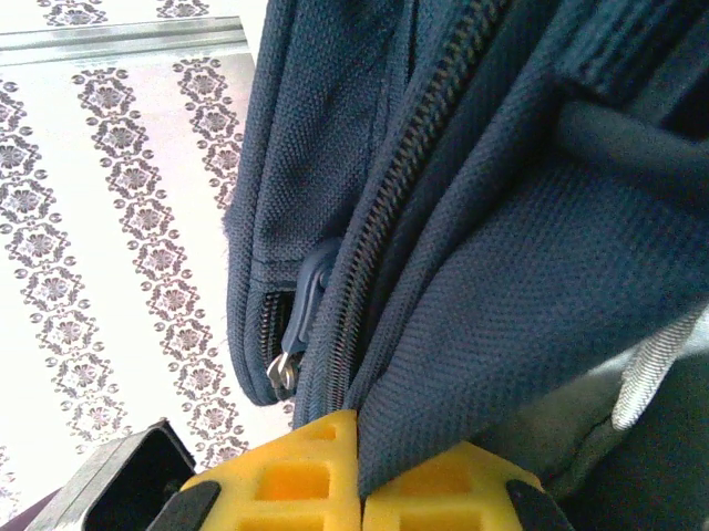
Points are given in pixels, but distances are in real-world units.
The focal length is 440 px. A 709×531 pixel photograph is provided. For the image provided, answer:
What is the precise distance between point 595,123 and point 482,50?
0.060 feet

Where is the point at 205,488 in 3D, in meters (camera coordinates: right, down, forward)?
(-0.021, 0.031, 0.061)

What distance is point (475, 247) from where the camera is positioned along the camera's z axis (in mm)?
66

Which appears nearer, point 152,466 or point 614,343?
point 614,343

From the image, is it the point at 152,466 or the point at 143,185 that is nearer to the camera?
the point at 152,466

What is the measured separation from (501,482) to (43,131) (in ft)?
2.306

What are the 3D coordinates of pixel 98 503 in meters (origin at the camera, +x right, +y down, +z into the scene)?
(-0.070, 0.064, 0.118)

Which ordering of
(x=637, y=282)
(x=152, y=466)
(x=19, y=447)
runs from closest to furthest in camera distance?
(x=637, y=282), (x=152, y=466), (x=19, y=447)

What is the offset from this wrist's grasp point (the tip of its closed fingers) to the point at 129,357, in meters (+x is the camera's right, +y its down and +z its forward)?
(-0.306, 0.083, 0.492)

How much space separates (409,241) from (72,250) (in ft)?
2.063

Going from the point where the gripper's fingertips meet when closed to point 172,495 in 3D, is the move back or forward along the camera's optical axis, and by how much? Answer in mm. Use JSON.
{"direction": "forward", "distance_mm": 51}

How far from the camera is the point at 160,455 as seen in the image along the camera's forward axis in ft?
0.478

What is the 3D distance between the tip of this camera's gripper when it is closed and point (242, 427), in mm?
592

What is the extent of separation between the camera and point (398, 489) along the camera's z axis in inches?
2.44

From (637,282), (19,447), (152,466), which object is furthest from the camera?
(19,447)

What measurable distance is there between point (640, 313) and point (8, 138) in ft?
2.361

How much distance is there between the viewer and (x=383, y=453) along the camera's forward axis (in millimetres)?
64

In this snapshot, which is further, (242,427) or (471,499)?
(242,427)

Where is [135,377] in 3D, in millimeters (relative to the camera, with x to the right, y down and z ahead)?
(-296, 146, 585)

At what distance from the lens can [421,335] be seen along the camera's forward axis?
0.069 m

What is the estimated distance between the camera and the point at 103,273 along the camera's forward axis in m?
0.584

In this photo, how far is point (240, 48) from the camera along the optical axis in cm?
67.0

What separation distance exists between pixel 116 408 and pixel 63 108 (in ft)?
1.343

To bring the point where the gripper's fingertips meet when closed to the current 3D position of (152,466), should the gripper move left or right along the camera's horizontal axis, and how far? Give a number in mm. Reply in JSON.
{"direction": "left", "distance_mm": 67}

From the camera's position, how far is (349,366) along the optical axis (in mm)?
86

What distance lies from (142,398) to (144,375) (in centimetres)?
3.1

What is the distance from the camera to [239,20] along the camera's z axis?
2.090ft
